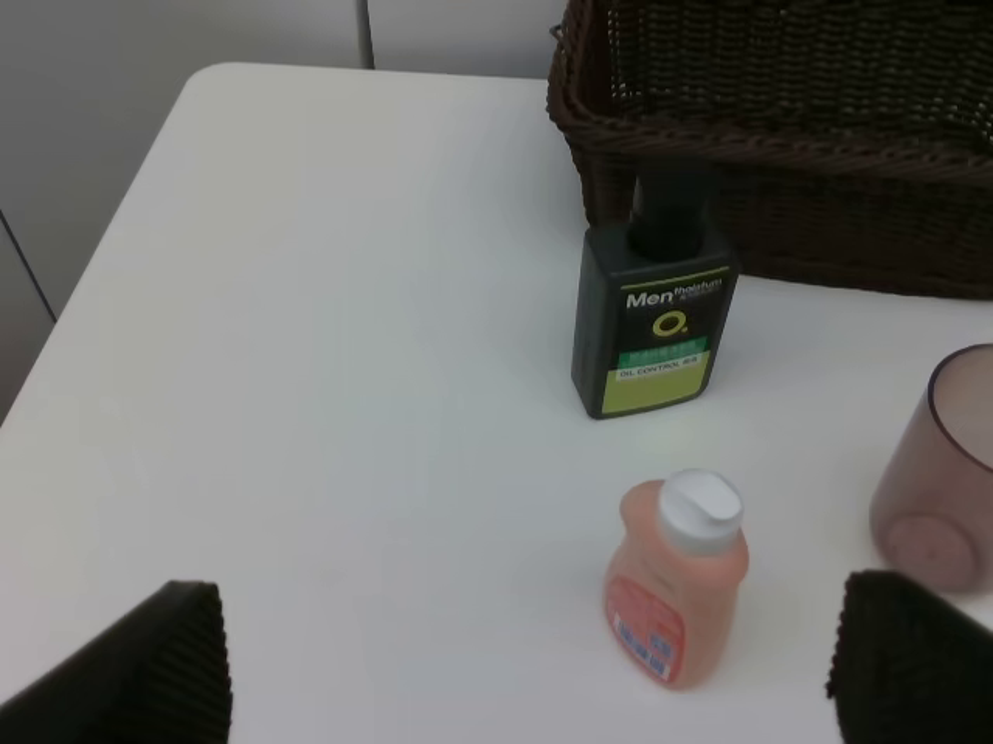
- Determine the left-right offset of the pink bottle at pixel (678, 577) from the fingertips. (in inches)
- Right: 2.6 inches.
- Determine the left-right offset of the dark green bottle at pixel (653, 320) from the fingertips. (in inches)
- Right: 2.9 inches.
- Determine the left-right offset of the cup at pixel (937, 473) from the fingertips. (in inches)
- Right: 7.2 inches.
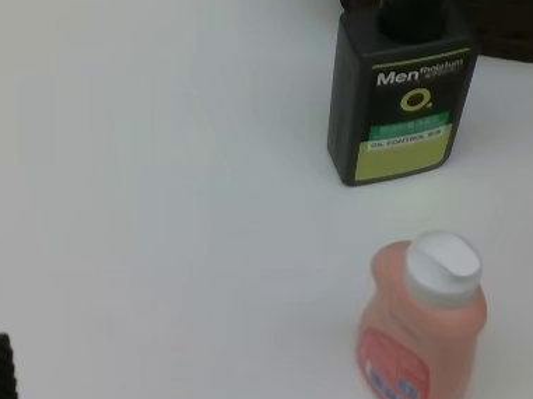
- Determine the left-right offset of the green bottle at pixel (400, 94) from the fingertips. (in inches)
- Right: 2.9 inches.
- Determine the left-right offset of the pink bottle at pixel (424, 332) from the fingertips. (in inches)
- Right: 2.7 inches.
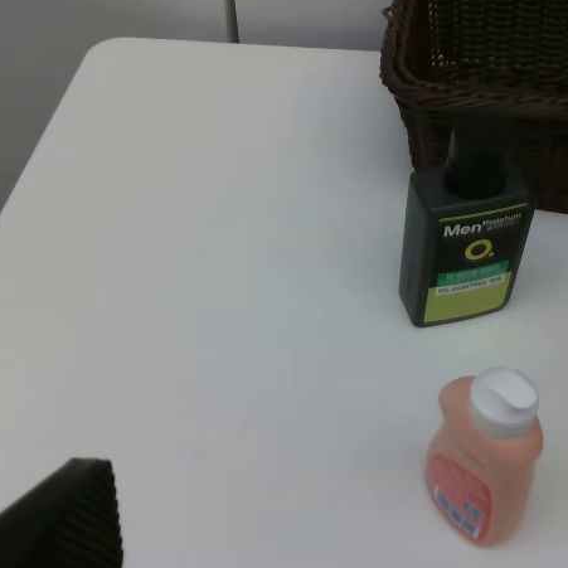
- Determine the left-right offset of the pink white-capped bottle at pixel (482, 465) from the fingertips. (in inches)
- Right: 2.6 inches.
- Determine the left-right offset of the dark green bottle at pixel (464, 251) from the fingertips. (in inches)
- Right: 2.9 inches.
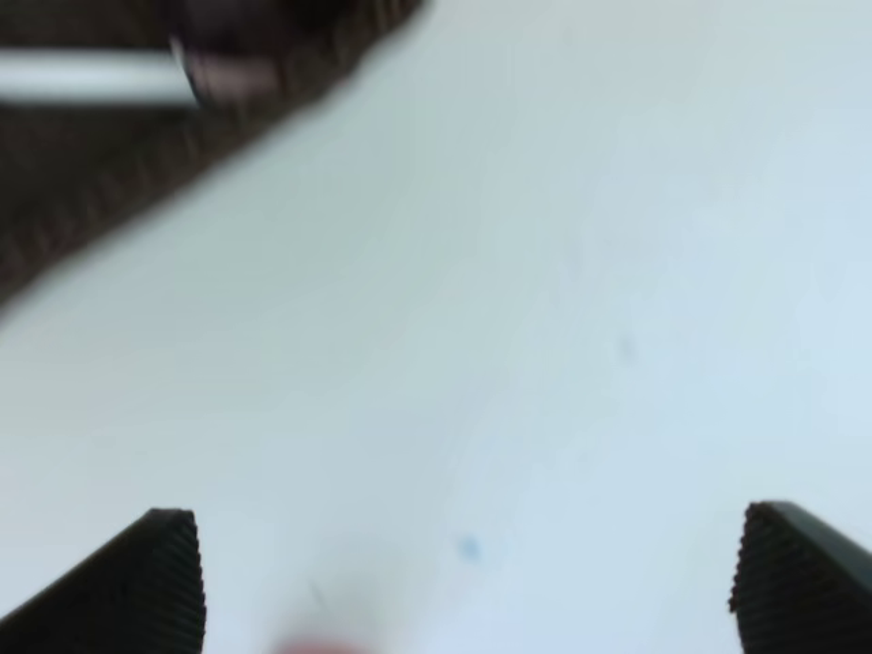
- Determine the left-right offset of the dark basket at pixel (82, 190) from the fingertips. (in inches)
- Left: 6.3 inches.
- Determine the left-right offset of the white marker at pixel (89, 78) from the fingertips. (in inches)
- Left: 6.0 inches.
